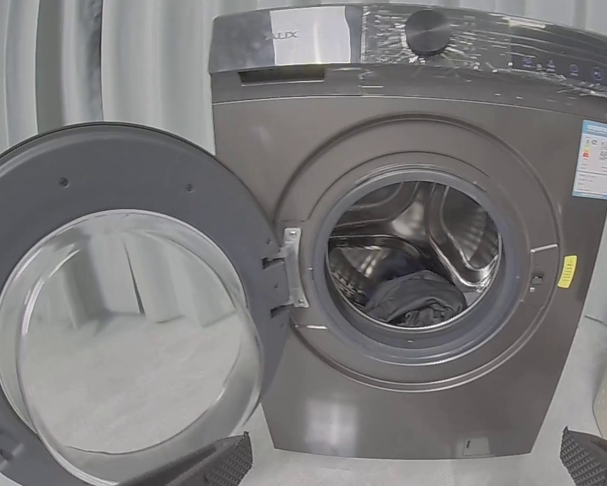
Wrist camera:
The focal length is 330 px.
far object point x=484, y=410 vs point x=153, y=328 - Point x=153, y=328.
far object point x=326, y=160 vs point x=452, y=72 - Point x=326, y=160.
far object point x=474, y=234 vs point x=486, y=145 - Point x=474, y=234.
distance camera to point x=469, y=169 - 0.41 meters.
